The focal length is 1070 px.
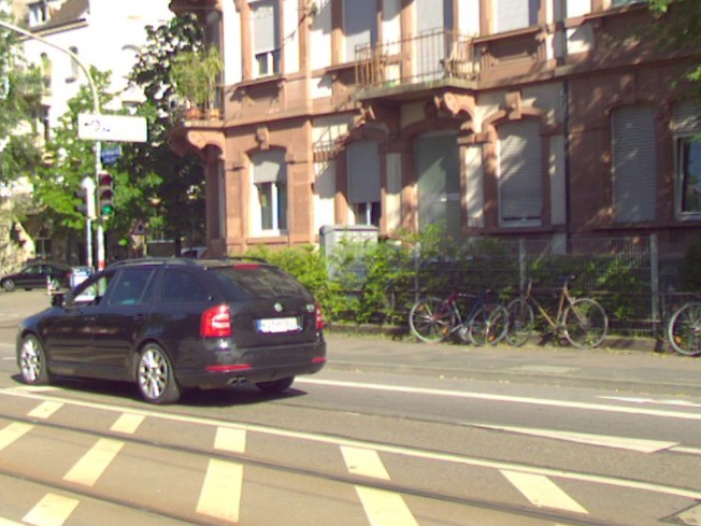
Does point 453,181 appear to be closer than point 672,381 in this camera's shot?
No

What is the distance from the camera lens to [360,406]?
36.6 ft

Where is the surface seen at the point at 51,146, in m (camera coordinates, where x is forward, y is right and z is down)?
(65.85, -18.83, -7.09)

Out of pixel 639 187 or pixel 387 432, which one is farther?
pixel 639 187

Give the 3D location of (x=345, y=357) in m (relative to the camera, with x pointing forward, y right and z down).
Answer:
(10.06, -0.07, 0.86)

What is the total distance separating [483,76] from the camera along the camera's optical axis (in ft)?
71.3

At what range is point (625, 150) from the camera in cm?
1979

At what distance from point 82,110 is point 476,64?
40109 mm

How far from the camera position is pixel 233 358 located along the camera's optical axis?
971 centimetres

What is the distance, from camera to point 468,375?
13.2 metres

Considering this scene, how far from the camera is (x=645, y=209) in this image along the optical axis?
1953cm

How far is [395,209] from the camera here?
2332cm

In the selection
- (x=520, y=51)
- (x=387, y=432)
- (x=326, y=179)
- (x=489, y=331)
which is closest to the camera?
(x=387, y=432)

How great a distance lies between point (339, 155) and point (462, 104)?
378cm

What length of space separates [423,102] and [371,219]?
326cm

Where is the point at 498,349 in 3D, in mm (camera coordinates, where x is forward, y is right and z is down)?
(15934, 2122, 1218)

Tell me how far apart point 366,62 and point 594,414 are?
13786 millimetres

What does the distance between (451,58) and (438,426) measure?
13.9 meters

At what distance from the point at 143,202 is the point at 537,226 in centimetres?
1523

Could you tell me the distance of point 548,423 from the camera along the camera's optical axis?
386 inches

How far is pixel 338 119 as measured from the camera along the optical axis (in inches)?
953

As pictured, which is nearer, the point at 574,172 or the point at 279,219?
the point at 574,172

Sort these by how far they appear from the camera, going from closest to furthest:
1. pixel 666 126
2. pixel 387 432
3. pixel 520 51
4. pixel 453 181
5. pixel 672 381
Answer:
pixel 387 432 → pixel 672 381 → pixel 666 126 → pixel 520 51 → pixel 453 181
